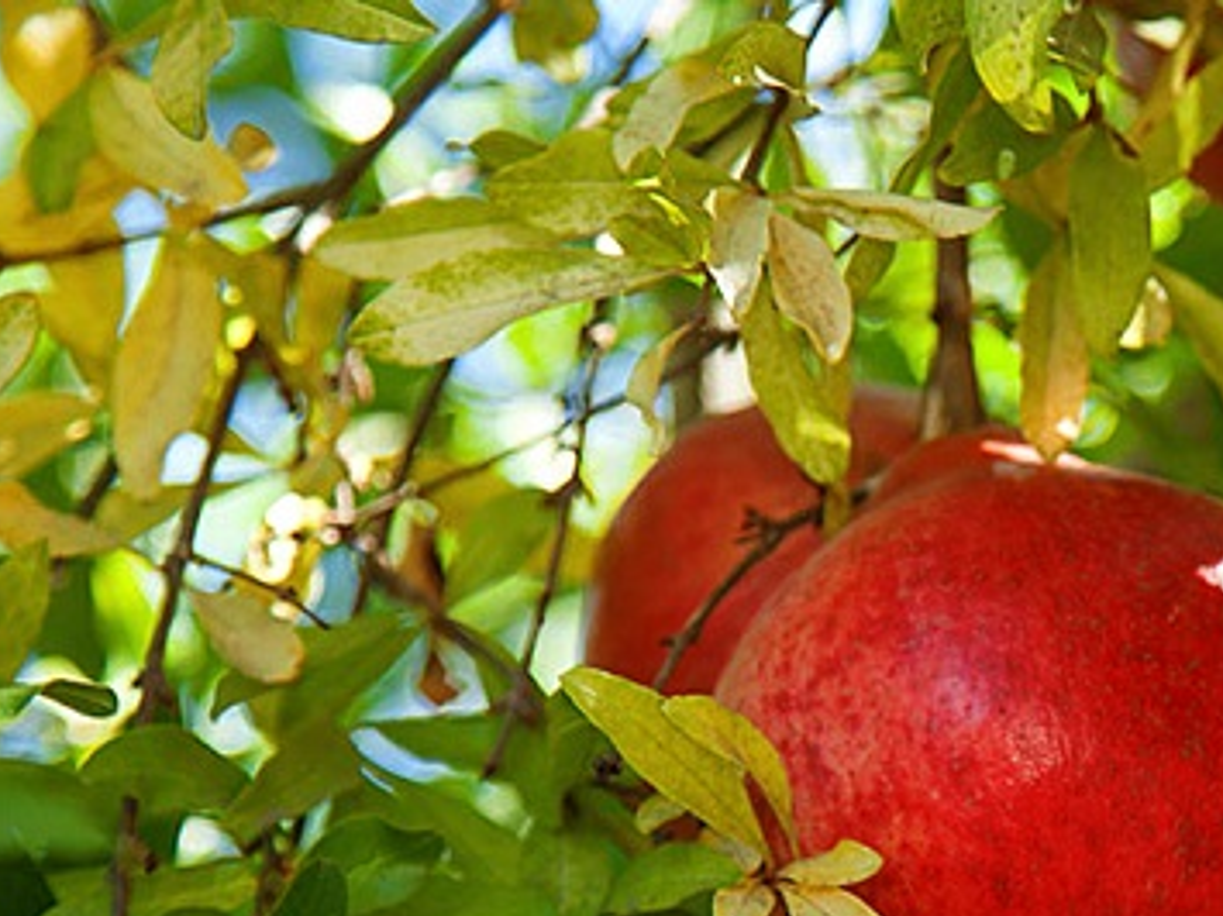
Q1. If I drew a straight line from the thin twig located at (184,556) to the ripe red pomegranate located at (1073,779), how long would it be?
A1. Around 16.1 centimeters.

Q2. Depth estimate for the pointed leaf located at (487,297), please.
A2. I'd estimate 63.9 centimeters.

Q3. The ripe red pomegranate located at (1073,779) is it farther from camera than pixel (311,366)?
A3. nope

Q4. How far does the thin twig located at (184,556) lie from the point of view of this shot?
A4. Roughly 69.7 centimeters from the viewpoint.

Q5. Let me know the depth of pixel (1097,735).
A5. 61.8 centimeters.

